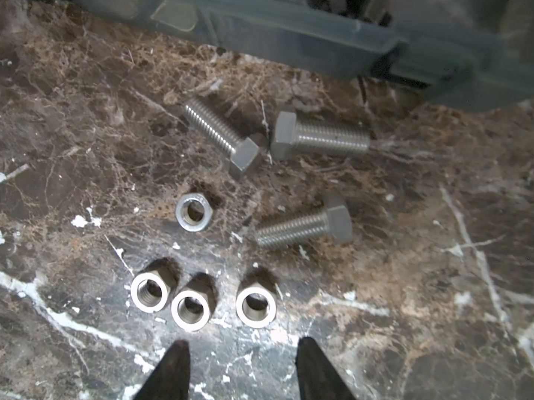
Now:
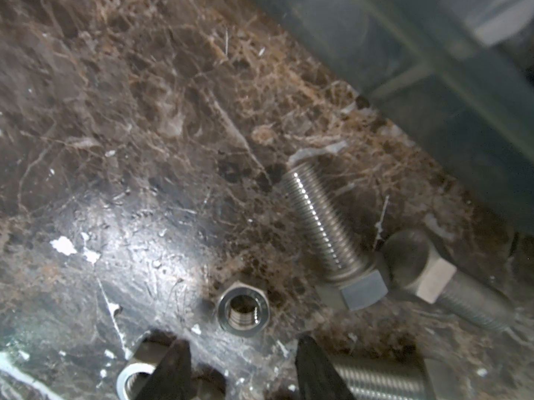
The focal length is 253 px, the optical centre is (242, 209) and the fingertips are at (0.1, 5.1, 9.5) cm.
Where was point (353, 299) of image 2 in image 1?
[237, 162]
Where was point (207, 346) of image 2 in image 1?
[187, 255]
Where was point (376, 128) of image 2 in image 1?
[236, 62]
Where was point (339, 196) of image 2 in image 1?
[231, 114]
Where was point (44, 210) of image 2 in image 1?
[62, 203]
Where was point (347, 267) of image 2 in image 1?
[235, 147]
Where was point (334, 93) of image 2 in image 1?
[202, 54]
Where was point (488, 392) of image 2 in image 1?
[404, 211]
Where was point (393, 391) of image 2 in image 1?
[307, 227]
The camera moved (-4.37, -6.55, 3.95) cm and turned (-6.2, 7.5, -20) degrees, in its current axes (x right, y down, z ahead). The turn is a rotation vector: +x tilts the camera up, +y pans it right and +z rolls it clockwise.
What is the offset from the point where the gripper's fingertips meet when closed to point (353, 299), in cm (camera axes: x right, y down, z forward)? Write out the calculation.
Match in image 1: (237, 162)
Lens distortion: small
Without the rotation = (237, 162) rotated by (6.2, -7.5, 20) degrees = (226, 128)
Shift in y = 128 - 299 = -171 px
Pixels from centre = 128 - 209 = -81 px
Depth = (focal length * move down - pixels from centre * move ahead) / shift = (253 * (-6.55) - (-81) * 3.95) / (-171) = (-1657.15 - (-319.95)) / (-171) = -1337.2 / (-171) = 7.8 cm
Right of the camera: about 3.4 cm
Down from the camera: about 2.6 cm
Offset = (right, down, depth) - fingertips = (3.4, 2.6, 7.8) - (0.1, 5.1, 9.5) = (3.3, -2.5, -1.7) cm
If I closed now, would that point be between the fingertips? no
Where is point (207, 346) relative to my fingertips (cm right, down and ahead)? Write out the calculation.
Match in image 1: (187, 255)
Lens distortion: small
Without the rotation = (187, 255) rotated by (6.2, -7.5, 20) degrees = (144, 201)
Shift in y = 201 - 346 = -145 px
Pixels from centre = 201 - 209 = -8 px
Depth = (focal length * move down - pixels from centre * move ahead) / shift = (253 * (-6.55) - (-8) * 3.95) / (-145) = (-1657.15 - (-31.6)) / (-145) = -1625.55 / (-145) = 11.2 cm
Right of the camera: about -1.6 cm
Down from the camera: about 5.7 cm
Offset = (right, down, depth) - fingertips = (-1.6, 5.7, 11.2) - (0.1, 5.1, 9.5) = (-1.7, 0.6, 1.7) cm
If I closed now, would that point be between the fingertips? maybe
